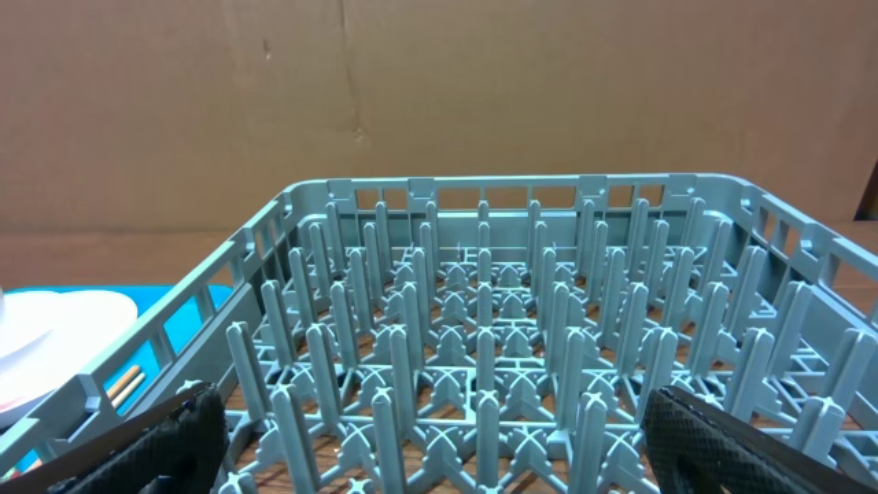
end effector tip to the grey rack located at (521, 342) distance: 28.4 cm.
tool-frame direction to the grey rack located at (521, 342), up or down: Down.
